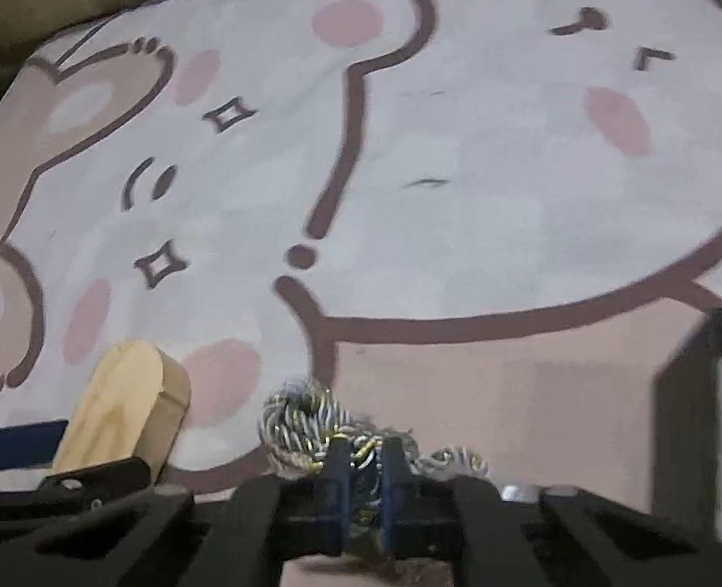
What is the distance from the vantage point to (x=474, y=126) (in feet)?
0.887

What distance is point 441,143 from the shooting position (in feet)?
0.890

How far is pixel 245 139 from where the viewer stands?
307mm

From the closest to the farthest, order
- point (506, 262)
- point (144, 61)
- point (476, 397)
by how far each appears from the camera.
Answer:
point (476, 397) < point (506, 262) < point (144, 61)

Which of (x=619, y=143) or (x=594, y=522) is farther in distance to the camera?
(x=619, y=143)

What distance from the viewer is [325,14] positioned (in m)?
0.331

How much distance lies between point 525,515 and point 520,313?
152mm

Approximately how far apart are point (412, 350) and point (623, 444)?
95mm

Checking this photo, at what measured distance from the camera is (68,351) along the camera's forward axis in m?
0.284

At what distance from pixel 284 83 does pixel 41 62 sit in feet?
0.960

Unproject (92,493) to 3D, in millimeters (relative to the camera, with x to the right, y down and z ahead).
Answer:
(-96, 70, 175)

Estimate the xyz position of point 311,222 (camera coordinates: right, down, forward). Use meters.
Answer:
(-0.024, -0.034, 0.272)

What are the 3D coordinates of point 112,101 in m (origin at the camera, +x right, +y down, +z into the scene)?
(-0.181, -0.141, 0.366)

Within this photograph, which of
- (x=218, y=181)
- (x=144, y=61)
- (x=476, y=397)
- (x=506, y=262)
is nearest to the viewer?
(x=476, y=397)

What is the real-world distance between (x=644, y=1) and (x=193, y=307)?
1.031 ft

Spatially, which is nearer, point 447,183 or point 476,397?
point 476,397

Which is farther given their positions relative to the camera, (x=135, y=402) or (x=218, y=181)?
(x=218, y=181)

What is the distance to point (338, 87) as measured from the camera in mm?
303

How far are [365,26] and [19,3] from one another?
0.370 metres

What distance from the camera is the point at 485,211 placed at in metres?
0.250

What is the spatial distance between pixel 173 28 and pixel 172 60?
3.9 cm

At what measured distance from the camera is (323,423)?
138 mm

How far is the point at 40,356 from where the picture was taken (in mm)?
289
